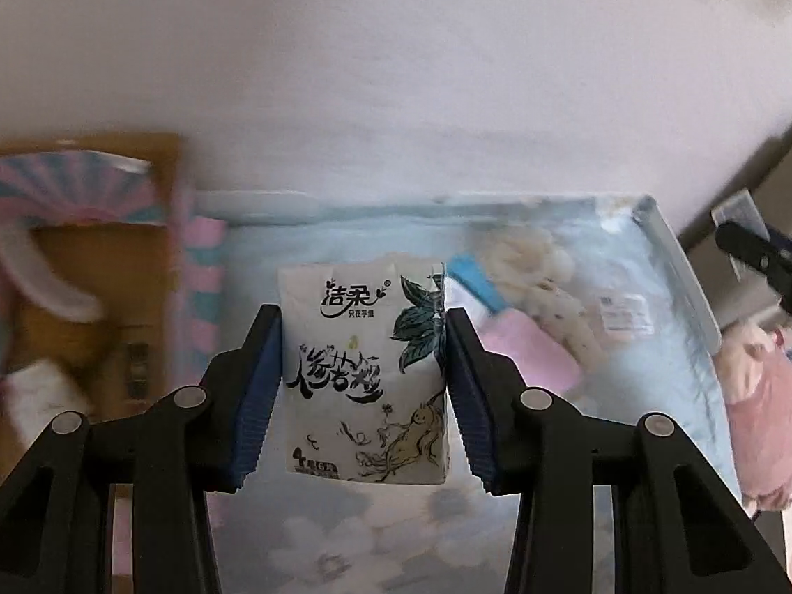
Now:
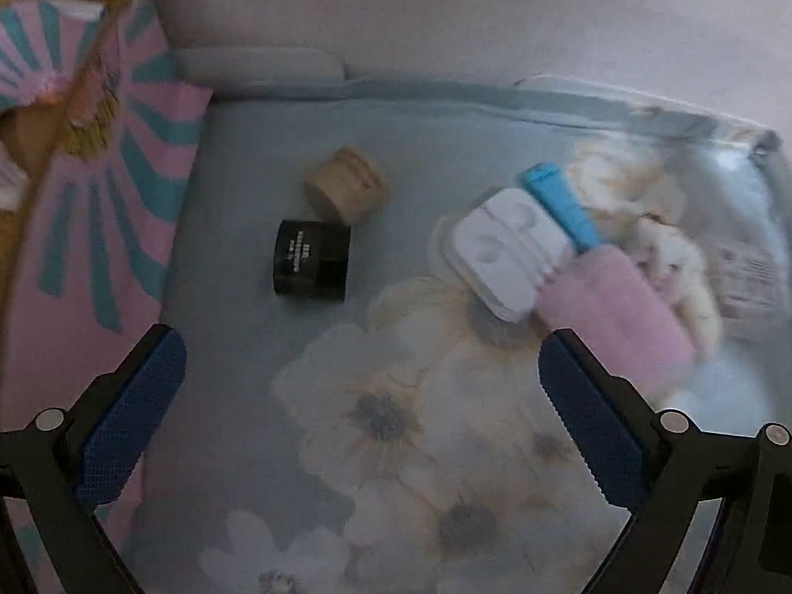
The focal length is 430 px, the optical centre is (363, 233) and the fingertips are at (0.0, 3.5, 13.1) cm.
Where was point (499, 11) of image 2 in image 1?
[427, 156]
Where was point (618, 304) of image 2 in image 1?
[521, 346]
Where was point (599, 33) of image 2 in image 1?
[499, 161]
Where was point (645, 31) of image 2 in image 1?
[533, 153]
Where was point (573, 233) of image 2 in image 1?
[487, 302]
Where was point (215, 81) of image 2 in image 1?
[224, 214]
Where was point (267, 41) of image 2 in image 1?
[263, 186]
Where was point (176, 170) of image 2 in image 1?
[211, 285]
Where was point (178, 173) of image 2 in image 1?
[213, 287]
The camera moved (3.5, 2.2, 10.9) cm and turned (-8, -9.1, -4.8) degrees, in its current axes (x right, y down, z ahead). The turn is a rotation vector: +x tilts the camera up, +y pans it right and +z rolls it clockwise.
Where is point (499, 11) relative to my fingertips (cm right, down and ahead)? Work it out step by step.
In image 1: (427, 156)
Lens distortion: too large to triangulate
Depth ≈ 21.1 cm
Right of the camera ≈ 7.7 cm
Down from the camera ≈ -12.6 cm
From the fingertips = (right, down, depth) - fingertips = (7.7, -12.6, 21.1) - (0.0, 3.5, 13.1) = (7.7, -16.1, 8.0) cm
Would the fingertips close on that exact spot? no
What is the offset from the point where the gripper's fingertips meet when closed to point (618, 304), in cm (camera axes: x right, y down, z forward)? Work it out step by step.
In image 1: (521, 346)
Lens distortion: too large to triangulate
Depth ≈ 16.5 cm
Right of the camera ≈ 11.3 cm
Down from the camera ≈ 3.1 cm
From the fingertips = (right, down, depth) - fingertips = (11.3, 3.1, 16.5) - (0.0, 3.5, 13.1) = (11.3, -0.4, 3.4) cm
Would the fingertips close on that exact spot? no
